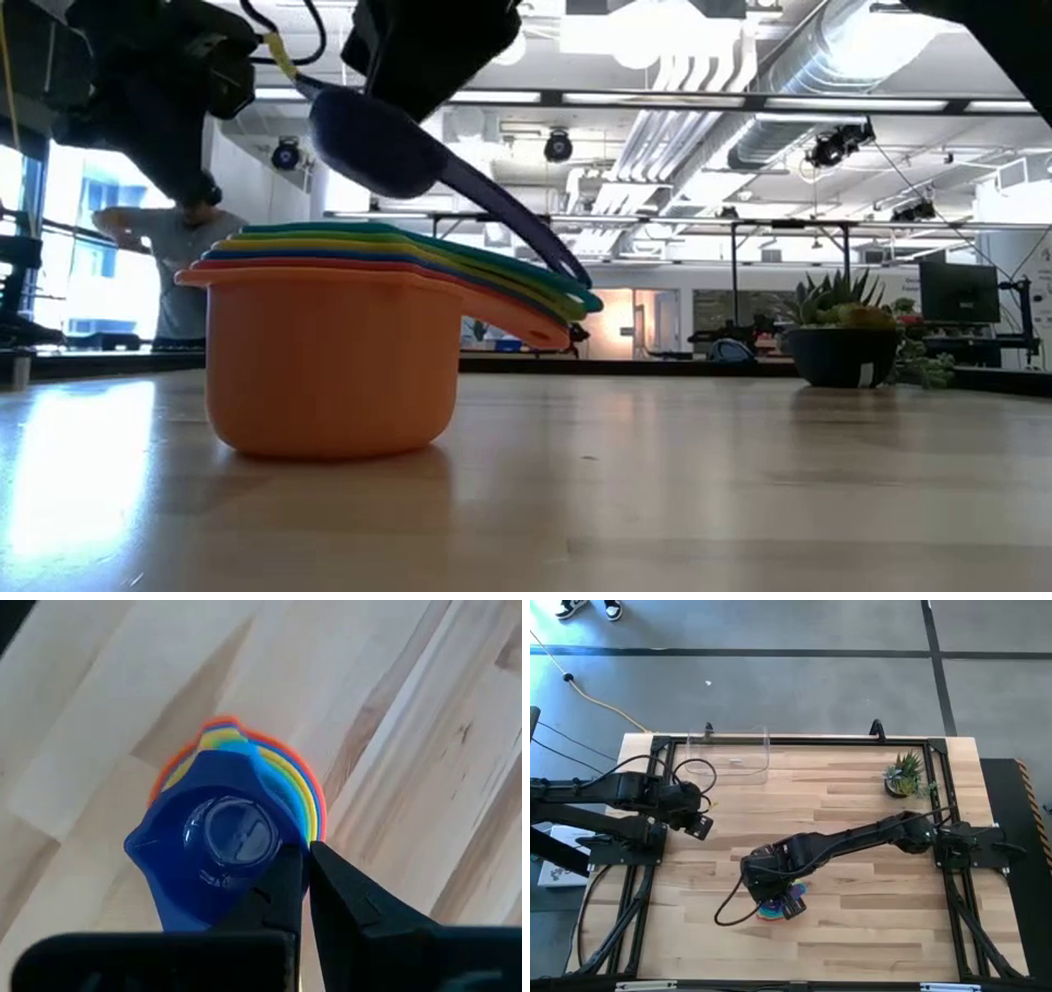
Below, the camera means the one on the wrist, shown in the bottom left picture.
How far is pixel [35, 851] from where the picture was taken, in millimetres? -> 222
Give me the direct distance from pixel [439, 814] to pixel [405, 747]. Give it in millimetres. -> 48
Distance of pixel [18, 626] from the lens, in millimetres? -> 228
What's the camera depth reading for pixel [487, 922], in millimetres? -> 219
